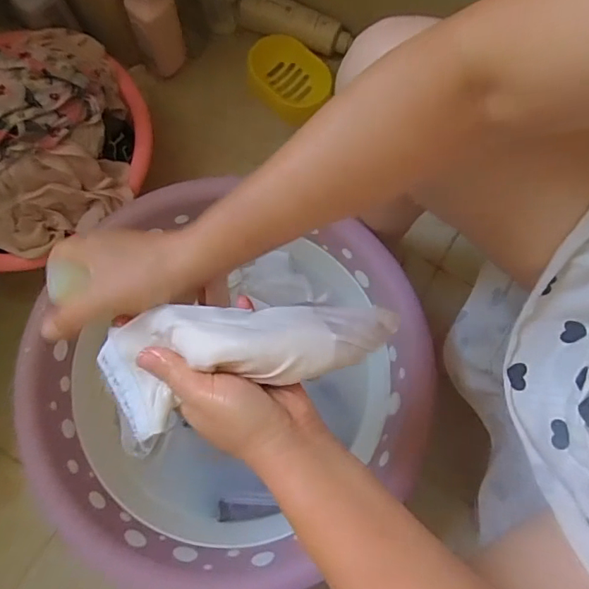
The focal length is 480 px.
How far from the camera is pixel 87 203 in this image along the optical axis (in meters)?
0.661

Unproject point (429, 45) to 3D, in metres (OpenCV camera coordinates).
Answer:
(0.076, -0.141, 0.265)

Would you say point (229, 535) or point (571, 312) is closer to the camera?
point (571, 312)

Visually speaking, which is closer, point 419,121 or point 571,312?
point 419,121

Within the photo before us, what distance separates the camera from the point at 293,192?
0.988 ft

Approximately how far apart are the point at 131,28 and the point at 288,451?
823 mm

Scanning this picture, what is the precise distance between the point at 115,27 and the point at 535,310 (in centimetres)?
81.6

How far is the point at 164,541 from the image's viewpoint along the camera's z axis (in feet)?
1.913

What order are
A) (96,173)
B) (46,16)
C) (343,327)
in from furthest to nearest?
1. (46,16)
2. (96,173)
3. (343,327)

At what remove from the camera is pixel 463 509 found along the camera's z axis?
2.390 ft

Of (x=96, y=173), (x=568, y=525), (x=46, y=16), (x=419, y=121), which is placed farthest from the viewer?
(x=46, y=16)

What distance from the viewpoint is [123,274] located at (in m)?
0.313

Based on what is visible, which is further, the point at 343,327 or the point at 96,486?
the point at 96,486

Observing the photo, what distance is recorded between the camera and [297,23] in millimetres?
858

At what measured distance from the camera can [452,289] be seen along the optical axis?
2.609ft

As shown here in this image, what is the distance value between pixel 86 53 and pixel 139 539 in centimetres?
68.8

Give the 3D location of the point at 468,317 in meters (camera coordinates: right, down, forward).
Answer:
(0.247, 0.032, 0.689)

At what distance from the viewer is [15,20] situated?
2.738 ft

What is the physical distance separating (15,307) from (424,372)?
0.653m

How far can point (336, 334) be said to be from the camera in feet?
1.017

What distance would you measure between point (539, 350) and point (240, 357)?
0.309 meters

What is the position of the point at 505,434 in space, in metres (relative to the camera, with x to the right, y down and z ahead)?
(0.264, 0.175, 0.616)

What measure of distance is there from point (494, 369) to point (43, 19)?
34.97 inches
